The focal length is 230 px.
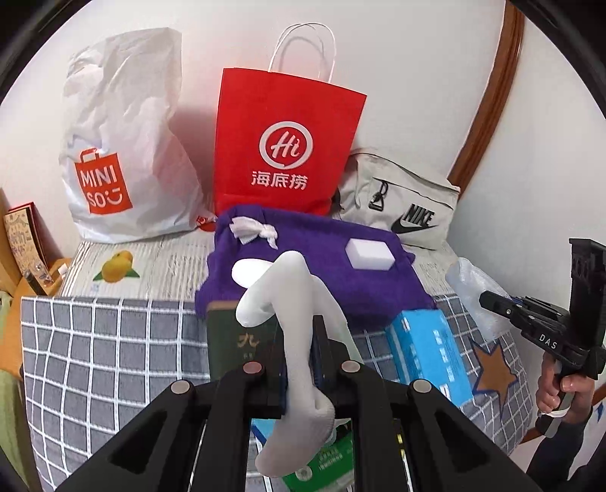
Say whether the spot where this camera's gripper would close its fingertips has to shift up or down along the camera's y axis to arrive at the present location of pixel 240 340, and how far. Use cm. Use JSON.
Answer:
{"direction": "down", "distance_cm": 3.9}

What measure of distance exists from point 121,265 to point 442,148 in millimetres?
843

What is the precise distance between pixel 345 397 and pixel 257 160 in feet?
1.191

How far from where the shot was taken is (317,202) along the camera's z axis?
1.425 ft

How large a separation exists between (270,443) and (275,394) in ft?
0.121

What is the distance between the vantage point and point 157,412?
51 millimetres

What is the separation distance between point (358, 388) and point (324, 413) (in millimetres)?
14

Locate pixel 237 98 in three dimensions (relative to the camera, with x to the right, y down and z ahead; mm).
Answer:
(-90, -239, 267)

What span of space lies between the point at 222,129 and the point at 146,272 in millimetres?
246

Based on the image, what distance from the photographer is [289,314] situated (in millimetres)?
107

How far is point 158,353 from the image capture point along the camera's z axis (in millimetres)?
221

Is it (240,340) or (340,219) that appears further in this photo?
(340,219)

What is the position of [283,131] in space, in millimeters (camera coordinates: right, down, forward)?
(-24, -204, 320)

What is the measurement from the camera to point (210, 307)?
0.226m

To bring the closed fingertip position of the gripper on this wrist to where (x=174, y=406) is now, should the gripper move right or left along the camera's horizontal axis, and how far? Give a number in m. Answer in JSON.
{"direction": "left", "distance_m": 0.038}

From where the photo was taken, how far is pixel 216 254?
0.313 meters

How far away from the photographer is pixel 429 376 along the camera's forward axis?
0.754ft

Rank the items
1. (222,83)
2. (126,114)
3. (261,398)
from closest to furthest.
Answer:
1. (261,398)
2. (126,114)
3. (222,83)

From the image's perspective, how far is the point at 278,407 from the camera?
0.212 feet

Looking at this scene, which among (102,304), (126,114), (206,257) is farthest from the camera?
(206,257)

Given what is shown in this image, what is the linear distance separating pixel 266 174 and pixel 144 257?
24.6 centimetres

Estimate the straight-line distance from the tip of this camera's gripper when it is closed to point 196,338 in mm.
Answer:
178

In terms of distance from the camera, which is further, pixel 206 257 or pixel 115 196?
pixel 206 257

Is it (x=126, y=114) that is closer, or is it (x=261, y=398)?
(x=261, y=398)

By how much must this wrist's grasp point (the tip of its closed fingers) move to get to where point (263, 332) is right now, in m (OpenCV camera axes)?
(-0.035, 0.034, 0.092)

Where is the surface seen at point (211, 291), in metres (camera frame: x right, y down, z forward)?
(-0.107, 0.034, 0.270)

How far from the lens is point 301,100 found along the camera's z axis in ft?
0.936
